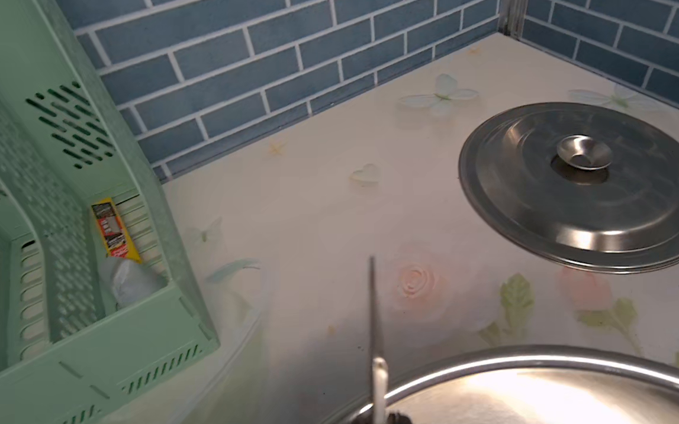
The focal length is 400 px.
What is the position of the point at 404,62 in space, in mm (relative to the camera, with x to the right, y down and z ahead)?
(108, -226, 631)

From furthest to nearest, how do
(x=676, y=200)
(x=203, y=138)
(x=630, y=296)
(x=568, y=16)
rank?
(x=568, y=16) → (x=203, y=138) → (x=676, y=200) → (x=630, y=296)

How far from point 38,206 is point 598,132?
1.909ft

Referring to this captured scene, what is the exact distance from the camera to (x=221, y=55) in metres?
0.492

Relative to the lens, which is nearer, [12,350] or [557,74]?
[12,350]

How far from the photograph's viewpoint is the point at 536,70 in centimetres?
56.7

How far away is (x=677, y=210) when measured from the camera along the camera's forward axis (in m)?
0.362

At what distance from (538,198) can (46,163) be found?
20.11 inches

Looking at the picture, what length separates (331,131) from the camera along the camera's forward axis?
0.543m

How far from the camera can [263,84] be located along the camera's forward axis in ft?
1.765

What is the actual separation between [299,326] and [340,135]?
10.14 inches

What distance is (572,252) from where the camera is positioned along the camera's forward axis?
357mm

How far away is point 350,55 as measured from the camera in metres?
0.578

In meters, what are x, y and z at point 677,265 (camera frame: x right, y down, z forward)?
(0.312, 0.047, 0.336)

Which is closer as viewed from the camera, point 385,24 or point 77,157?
point 77,157

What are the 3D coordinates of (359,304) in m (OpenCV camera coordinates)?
(0.020, 0.079, 0.365)

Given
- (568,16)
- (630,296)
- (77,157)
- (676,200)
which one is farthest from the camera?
(568,16)

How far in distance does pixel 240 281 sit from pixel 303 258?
0.063 m

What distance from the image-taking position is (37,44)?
38.8 cm

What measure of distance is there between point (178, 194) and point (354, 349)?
0.288 m

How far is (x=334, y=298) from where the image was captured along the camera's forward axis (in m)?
0.373

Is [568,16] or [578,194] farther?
[568,16]

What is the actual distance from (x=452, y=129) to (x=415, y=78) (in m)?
0.129
